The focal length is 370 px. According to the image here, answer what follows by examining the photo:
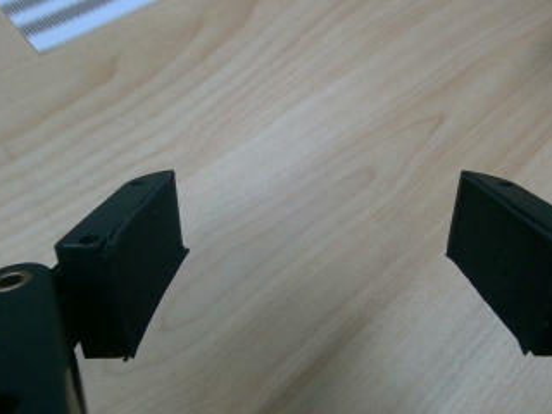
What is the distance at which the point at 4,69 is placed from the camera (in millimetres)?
187

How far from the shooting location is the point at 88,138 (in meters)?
0.168

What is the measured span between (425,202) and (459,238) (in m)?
0.056

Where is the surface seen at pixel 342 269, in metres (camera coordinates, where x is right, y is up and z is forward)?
(0.025, -0.024, 0.140)

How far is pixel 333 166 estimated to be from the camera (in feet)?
0.530

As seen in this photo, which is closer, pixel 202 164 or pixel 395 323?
pixel 395 323

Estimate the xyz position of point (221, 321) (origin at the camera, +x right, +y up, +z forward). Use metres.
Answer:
(-0.019, -0.040, 0.132)

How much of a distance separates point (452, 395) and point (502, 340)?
28 millimetres

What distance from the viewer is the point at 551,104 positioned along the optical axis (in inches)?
7.07

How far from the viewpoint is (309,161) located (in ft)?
0.534

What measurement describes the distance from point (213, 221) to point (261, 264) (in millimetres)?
26

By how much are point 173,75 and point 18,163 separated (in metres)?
0.079

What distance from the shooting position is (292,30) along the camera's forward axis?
0.664 ft

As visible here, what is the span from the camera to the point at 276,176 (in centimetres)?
15.9

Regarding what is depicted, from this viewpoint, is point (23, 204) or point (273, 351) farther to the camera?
point (23, 204)

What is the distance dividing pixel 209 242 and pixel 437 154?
0.350 feet

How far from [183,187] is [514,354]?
0.456 ft

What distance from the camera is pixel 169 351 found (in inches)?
5.01

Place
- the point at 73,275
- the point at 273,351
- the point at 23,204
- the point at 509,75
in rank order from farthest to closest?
the point at 509,75
the point at 23,204
the point at 273,351
the point at 73,275

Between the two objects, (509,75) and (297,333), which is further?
(509,75)

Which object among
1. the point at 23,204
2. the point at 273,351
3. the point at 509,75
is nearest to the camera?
the point at 273,351

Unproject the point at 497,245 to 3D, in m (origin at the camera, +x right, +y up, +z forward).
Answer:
(0.052, -0.009, 0.085)

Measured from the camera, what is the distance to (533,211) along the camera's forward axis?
7.7 cm
